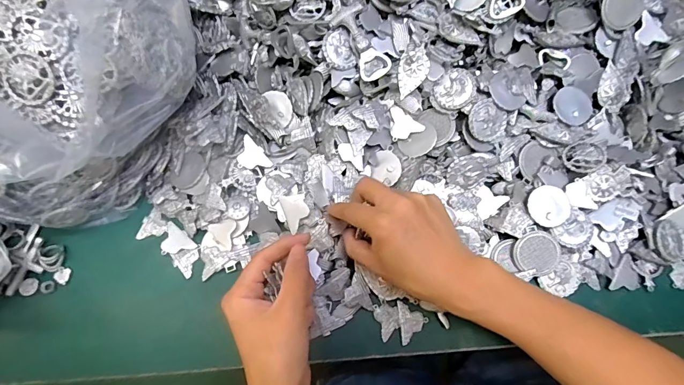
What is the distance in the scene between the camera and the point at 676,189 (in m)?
0.380

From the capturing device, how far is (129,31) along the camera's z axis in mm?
309

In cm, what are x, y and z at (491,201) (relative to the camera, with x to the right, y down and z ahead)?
(14.1, 0.9, 37.6)

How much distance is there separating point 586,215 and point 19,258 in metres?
0.510

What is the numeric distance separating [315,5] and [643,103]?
1.101 feet

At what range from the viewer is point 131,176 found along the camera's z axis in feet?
1.219

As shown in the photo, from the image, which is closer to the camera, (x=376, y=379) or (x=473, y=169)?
(x=473, y=169)

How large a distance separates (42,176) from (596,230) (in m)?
0.462

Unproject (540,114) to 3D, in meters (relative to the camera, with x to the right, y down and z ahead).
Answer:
(0.183, -0.072, 0.369)

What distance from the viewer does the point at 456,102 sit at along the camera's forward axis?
364mm

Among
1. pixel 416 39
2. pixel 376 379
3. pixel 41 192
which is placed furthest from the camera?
pixel 376 379

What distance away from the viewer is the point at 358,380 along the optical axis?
1.389 feet

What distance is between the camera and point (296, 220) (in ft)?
1.163

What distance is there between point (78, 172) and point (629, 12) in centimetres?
50.8

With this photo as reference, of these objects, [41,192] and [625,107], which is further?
[625,107]

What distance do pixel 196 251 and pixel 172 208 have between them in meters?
0.046

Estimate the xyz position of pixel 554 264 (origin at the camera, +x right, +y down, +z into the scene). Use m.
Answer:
(0.191, 0.064, 0.359)

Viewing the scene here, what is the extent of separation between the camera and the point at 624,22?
0.376m

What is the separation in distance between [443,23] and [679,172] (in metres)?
0.280

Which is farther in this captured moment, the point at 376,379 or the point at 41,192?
the point at 376,379

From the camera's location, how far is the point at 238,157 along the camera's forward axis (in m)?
0.370

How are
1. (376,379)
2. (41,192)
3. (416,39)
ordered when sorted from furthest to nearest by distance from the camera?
(376,379) → (416,39) → (41,192)

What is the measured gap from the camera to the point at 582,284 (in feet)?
1.190
